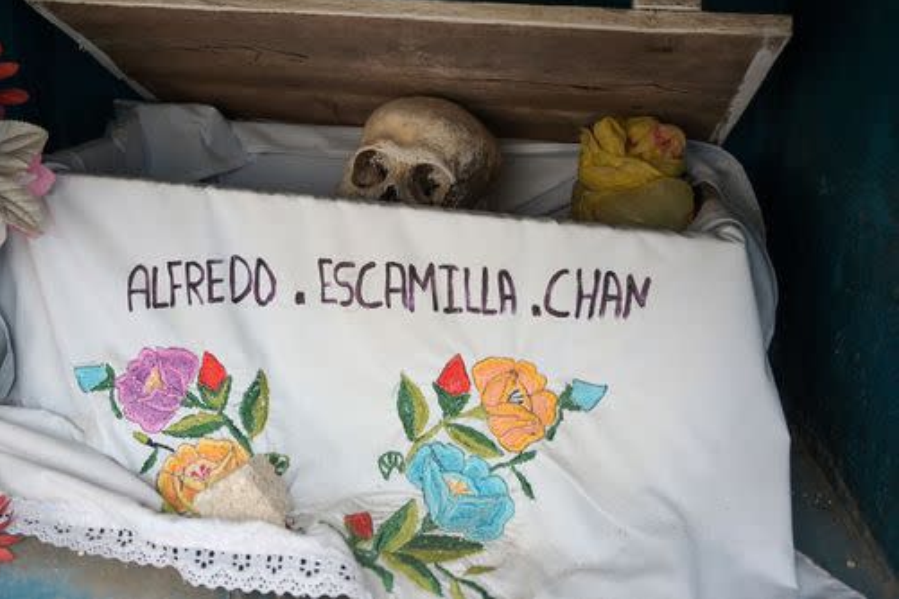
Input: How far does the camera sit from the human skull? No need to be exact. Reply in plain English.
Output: Estimated at 118 centimeters.
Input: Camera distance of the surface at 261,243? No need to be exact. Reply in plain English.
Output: Maybe 109 centimeters.
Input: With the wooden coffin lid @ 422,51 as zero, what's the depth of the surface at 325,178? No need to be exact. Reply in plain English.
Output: Roughly 19 centimeters.
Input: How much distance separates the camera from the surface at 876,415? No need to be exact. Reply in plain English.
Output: Its depth is about 108 centimeters.
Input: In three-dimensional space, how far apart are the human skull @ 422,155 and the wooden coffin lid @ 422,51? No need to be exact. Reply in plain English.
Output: Around 10 centimeters.
